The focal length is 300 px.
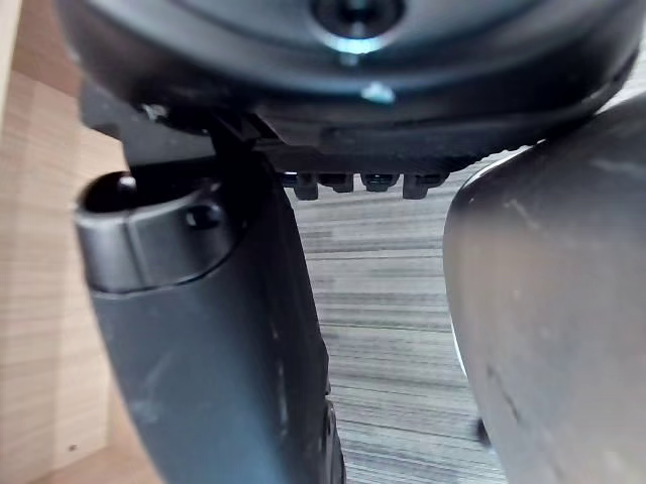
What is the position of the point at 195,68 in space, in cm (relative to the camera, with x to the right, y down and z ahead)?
(-2.0, -2.7, 4.5)

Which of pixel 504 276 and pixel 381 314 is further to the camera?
pixel 381 314

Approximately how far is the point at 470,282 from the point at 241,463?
0.073 metres

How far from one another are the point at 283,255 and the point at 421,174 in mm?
51

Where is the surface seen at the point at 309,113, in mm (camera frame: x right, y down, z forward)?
(-4, -23, 53)

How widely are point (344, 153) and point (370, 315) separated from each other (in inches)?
23.01

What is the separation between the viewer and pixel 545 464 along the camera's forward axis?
7.9 cm

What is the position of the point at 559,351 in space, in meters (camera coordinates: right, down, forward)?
(0.053, 0.024, 0.070)

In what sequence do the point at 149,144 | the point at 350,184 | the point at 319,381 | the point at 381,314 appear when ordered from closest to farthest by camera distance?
the point at 149,144
the point at 319,381
the point at 350,184
the point at 381,314

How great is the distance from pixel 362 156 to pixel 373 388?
0.628m

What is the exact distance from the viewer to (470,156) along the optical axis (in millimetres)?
73

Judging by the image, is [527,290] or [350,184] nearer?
[527,290]

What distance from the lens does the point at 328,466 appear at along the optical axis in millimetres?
77

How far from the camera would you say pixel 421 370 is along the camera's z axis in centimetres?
58.7

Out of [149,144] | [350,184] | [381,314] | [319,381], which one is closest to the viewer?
[149,144]

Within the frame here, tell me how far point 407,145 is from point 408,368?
60.5cm

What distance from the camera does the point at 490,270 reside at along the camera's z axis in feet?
0.268

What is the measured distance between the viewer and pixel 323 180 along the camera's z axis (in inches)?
3.98

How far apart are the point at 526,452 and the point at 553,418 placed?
0.017 metres

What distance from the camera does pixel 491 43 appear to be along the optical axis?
4.4 centimetres

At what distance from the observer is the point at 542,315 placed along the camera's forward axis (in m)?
0.071

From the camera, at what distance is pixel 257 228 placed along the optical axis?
0.184ft

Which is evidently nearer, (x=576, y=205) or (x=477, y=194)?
(x=576, y=205)
